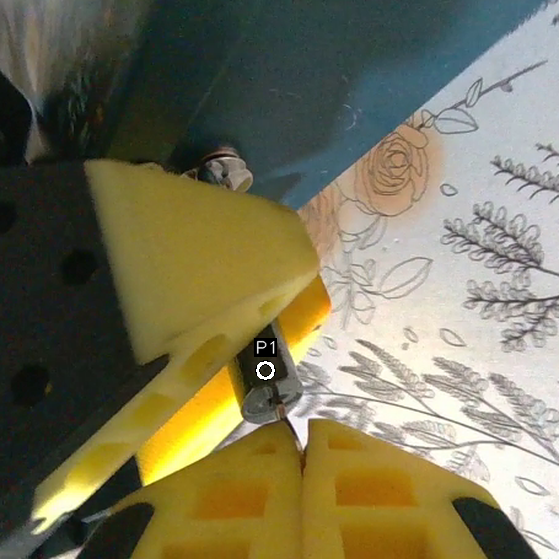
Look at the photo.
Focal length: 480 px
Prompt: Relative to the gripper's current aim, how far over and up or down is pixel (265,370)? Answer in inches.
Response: 0.3in left and 0.7in up

